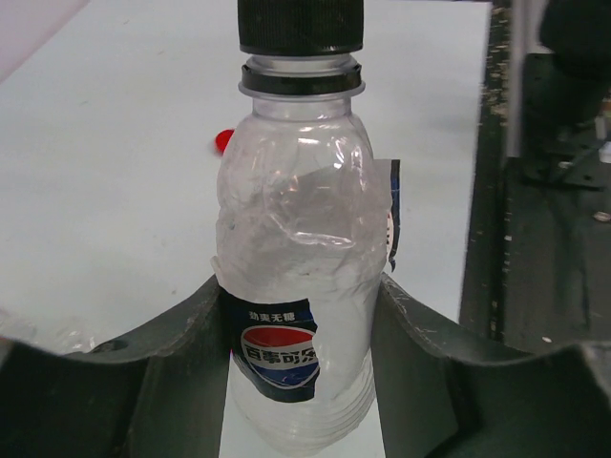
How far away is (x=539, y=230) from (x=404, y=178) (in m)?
0.131

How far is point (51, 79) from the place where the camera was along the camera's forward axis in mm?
568

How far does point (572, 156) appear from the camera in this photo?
36.0cm

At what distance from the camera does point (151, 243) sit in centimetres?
37.7

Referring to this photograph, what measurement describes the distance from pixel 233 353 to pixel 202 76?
1.604ft

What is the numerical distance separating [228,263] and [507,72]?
48.9cm

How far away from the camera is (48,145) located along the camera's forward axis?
48.2cm

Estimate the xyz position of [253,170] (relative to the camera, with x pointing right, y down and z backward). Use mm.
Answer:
(-14, -15, -93)

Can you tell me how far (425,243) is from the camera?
34.0 centimetres

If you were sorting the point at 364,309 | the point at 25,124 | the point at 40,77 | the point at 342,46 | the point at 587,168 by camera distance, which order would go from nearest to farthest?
1. the point at 342,46
2. the point at 364,309
3. the point at 587,168
4. the point at 25,124
5. the point at 40,77

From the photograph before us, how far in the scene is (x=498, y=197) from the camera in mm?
361

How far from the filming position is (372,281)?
0.108 meters

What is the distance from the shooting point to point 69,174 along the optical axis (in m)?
0.448

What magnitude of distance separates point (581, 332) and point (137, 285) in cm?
37.7

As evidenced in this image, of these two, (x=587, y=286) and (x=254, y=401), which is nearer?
(x=254, y=401)

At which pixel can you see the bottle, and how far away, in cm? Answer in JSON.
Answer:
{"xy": [296, 219], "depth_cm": 9.3}

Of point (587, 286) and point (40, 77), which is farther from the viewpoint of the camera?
point (40, 77)

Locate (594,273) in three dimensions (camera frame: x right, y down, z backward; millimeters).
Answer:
(234, 34, -302)
